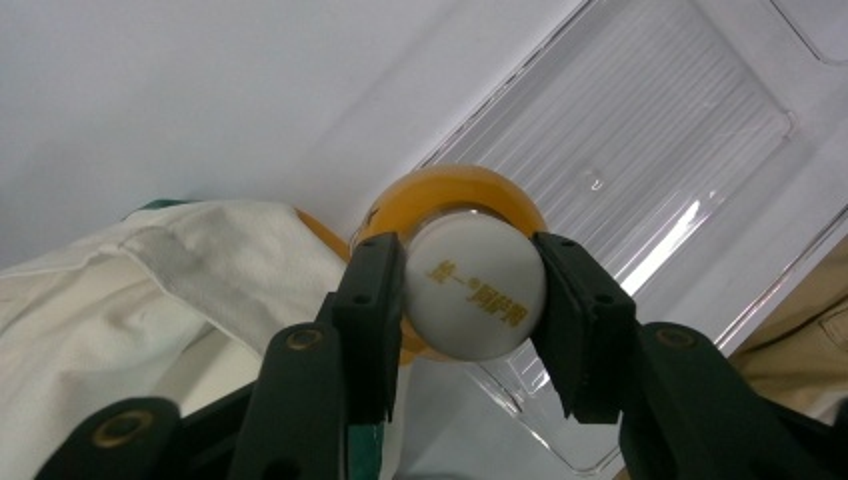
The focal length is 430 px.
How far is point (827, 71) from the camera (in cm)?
27.4
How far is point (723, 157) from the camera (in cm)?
27.1
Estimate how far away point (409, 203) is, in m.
0.123
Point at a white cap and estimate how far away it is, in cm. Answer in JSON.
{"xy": [475, 269], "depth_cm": 9.0}
